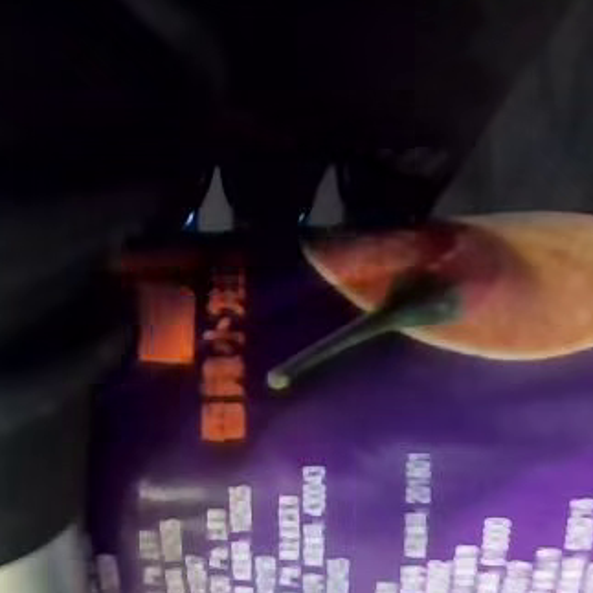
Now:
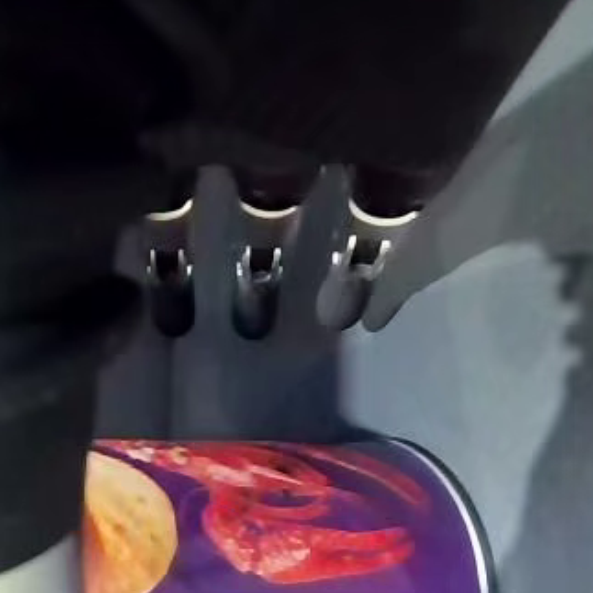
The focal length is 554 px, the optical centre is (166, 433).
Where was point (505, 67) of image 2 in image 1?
on the gripper
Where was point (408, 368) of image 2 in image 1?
out of view
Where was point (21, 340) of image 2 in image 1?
on the gripper
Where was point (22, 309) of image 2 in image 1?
on the gripper
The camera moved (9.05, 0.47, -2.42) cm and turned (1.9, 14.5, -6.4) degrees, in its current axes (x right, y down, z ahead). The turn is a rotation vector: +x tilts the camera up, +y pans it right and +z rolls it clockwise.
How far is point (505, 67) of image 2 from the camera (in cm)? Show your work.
Match in image 1: it moves with the camera, so can't triangulate
Depth ~ 6.3 cm
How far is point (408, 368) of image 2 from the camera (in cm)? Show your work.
Match in image 1: out of view, so can't triangulate
Depth ~ 16.9 cm
